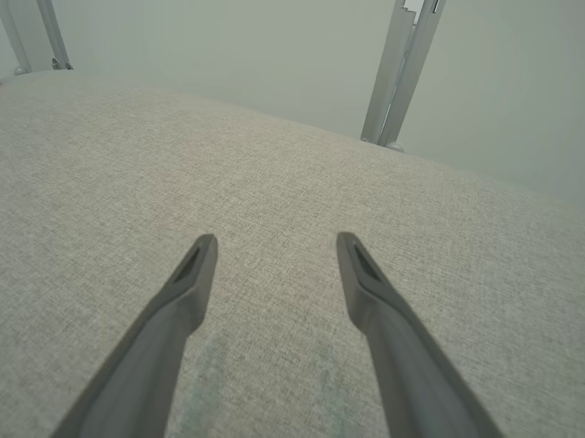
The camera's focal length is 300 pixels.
depth of the point at x=220, y=34
A) 58.4cm
B) 26.7cm
Answer: A
depth of the point at x=377, y=215
A) 13.5cm
B) 21.4cm
Answer: B
depth of the point at x=501, y=261
A) 19.4cm
B) 122.7cm
C) 35.9cm
D) 66.4cm
Answer: A
depth of the point at x=424, y=138
A) 33.3cm
B) 58.7cm
Answer: B
depth of the point at x=418, y=200
A) 12.1cm
B) 23.5cm
Answer: B
depth of the point at x=247, y=264
A) 4.2cm
B) 16.9cm
C) 10.6cm
D) 6.6cm
Answer: B
